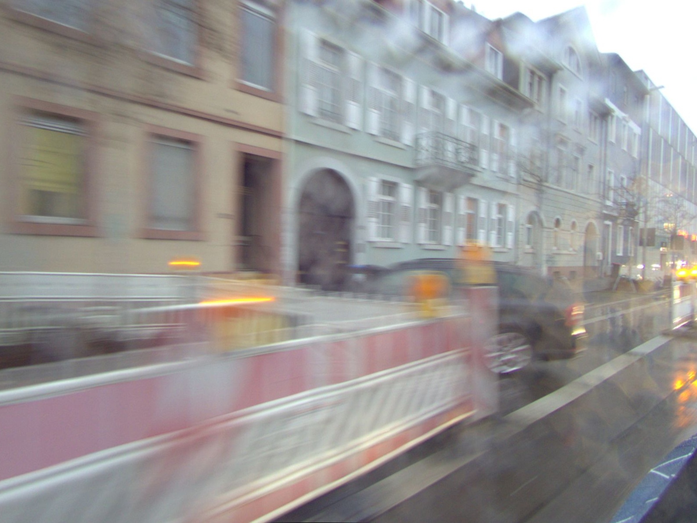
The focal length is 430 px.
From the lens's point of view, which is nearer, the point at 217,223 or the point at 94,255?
the point at 94,255

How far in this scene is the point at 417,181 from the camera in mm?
15594

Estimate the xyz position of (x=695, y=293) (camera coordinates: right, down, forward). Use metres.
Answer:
(8.21, 0.74, 10.91)

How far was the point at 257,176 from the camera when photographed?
11.8 meters

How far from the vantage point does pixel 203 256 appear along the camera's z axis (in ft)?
32.2

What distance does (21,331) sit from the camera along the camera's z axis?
4825 mm

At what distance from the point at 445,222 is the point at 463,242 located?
1522 millimetres

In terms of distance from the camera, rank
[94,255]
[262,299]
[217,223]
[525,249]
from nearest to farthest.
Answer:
1. [94,255]
2. [217,223]
3. [262,299]
4. [525,249]

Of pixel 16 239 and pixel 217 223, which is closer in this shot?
pixel 16 239

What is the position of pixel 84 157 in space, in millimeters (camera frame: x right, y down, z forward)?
(-5160, -1959, 8089)

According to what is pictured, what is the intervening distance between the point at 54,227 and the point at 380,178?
31.2 feet

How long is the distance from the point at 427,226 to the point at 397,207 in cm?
167

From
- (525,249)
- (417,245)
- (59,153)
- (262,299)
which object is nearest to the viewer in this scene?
(262,299)

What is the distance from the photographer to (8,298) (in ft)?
16.8

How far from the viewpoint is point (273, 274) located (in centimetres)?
1132

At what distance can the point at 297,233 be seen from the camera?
12.0 m

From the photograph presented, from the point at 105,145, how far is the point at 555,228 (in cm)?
2312

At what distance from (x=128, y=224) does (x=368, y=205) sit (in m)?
7.34

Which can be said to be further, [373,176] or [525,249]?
[525,249]

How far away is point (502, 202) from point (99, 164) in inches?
686

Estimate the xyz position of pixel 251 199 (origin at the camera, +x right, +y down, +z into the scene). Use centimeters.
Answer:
(-271, -167, 1187)

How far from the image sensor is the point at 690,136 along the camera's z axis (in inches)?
2119

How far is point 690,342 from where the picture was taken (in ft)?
34.2
